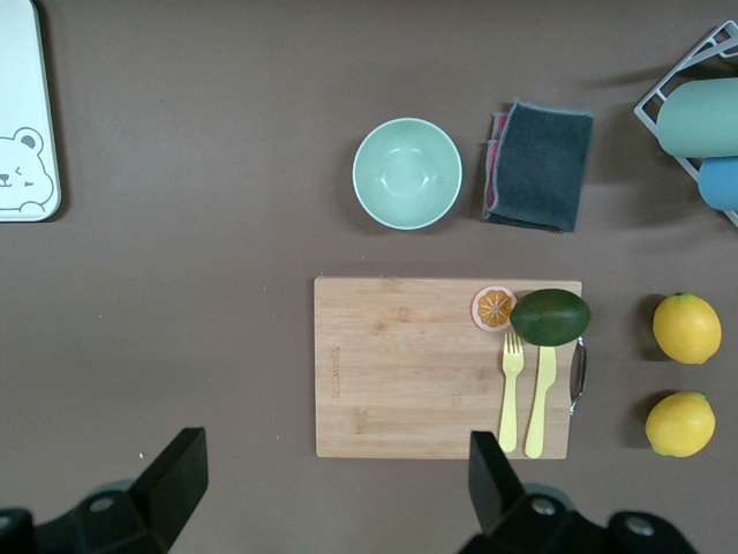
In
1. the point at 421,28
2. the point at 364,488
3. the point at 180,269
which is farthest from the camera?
the point at 364,488

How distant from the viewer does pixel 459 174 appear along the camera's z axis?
49.2 cm

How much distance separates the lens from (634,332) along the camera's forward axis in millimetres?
571

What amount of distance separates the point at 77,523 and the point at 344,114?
1.650 feet

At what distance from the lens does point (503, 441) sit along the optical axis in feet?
1.892

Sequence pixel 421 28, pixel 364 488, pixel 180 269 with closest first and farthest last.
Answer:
pixel 421 28
pixel 180 269
pixel 364 488

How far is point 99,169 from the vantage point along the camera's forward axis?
0.545 meters

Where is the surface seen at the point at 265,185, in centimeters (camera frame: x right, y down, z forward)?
(-13.0, -11.5, 54.7)

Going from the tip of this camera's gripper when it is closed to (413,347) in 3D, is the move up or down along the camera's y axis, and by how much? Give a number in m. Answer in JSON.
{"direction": "down", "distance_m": 0.027}

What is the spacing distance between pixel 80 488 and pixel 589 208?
30.36 inches

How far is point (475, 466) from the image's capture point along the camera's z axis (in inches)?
5.49

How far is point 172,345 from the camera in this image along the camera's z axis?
57.8 centimetres

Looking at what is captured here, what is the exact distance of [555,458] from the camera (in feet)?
1.958

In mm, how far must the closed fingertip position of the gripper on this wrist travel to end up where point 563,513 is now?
83

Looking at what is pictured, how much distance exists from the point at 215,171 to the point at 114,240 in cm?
15.7

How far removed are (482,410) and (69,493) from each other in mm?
574

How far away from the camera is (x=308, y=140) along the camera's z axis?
53.9cm

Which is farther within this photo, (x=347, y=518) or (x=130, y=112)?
(x=347, y=518)

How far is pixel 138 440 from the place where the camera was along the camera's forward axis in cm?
59.8

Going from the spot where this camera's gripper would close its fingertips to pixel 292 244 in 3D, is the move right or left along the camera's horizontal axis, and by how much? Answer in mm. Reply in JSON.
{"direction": "left", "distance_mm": 88}

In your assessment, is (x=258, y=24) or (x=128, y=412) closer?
(x=258, y=24)

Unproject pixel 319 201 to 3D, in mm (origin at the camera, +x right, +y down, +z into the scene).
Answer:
(-64, -95, 550)

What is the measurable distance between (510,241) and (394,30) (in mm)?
287

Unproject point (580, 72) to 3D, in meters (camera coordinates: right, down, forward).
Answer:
(0.247, -0.245, 0.524)

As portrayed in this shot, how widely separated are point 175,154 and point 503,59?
0.409 metres

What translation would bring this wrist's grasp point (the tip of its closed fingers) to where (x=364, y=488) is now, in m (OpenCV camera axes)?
(0.001, 0.227, 0.443)

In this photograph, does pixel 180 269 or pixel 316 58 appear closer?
pixel 316 58
